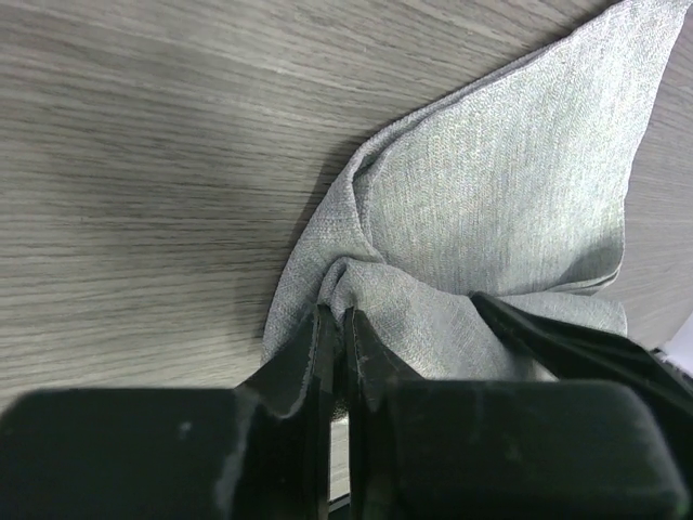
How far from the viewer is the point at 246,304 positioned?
0.142m

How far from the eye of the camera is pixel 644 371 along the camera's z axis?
0.505 ft

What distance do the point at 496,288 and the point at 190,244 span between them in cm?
16.2

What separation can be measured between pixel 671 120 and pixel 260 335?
0.272 meters

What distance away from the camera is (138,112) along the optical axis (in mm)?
96

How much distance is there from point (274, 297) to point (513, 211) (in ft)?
0.406

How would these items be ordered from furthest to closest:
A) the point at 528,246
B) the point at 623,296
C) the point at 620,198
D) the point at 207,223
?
the point at 623,296 > the point at 620,198 > the point at 528,246 > the point at 207,223

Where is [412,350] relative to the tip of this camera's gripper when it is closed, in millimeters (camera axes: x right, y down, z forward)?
(27, 14, 8)

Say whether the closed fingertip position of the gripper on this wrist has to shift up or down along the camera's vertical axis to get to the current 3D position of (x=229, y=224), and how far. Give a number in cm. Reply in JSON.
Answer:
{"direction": "up", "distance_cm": 2.9}

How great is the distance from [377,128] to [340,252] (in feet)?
0.138

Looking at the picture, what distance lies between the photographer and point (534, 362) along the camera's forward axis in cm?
20.2

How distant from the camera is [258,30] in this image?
3.97 inches

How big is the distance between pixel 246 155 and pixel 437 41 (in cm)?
7.0

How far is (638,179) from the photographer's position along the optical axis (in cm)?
27.0

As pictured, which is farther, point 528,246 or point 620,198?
point 620,198

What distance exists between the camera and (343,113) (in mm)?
125

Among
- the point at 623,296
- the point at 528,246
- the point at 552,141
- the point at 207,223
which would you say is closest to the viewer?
the point at 207,223

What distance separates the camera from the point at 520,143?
17.9 cm

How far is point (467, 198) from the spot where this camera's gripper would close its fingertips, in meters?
0.075

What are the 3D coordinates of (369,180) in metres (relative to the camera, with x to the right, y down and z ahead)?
(0.007, -0.027, 0.138)

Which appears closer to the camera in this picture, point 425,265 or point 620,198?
point 425,265

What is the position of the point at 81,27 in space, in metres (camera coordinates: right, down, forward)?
(-0.052, -0.046, 0.083)

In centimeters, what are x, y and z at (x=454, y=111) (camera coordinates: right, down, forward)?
(3.7, -5.3, 14.8)

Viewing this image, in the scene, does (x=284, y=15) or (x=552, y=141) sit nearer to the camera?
(x=284, y=15)

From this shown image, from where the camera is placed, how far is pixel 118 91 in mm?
92

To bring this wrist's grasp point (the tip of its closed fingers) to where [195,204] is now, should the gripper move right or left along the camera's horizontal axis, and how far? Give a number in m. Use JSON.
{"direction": "left", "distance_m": 0.038}

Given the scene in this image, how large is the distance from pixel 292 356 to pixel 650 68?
0.731 feet
